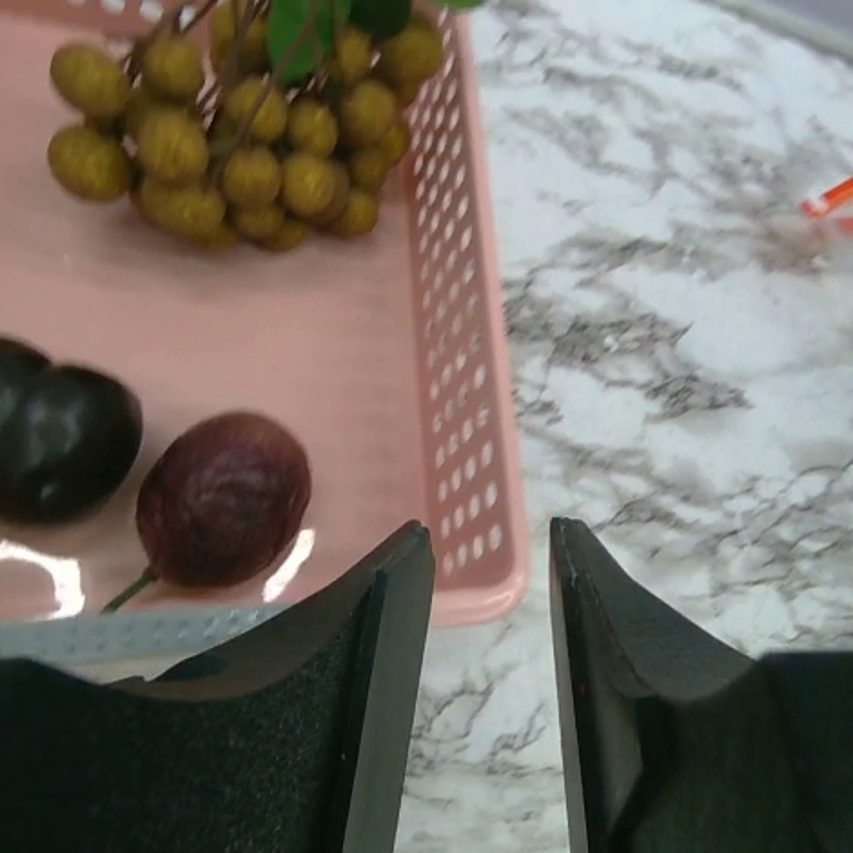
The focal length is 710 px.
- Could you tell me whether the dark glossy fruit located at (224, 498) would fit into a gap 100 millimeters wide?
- Yep.
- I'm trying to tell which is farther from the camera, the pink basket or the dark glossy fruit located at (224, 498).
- The pink basket.
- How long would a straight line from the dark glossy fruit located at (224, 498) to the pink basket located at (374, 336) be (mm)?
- Approximately 121 millimeters.
